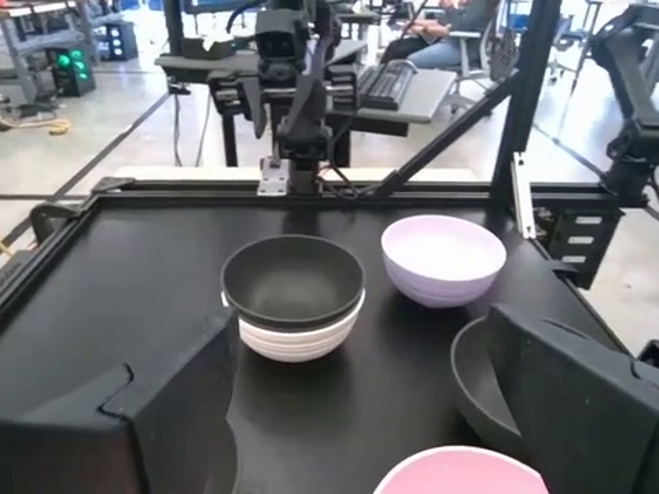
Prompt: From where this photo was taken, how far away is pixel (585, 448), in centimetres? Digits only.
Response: 7.3

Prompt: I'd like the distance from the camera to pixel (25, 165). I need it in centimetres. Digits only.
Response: 298.6

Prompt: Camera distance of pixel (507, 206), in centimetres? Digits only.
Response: 80.6

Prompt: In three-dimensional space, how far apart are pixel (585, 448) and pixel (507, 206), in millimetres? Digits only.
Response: 791

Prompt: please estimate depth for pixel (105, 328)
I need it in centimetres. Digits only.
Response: 51.7

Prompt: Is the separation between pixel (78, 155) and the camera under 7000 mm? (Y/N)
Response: Y

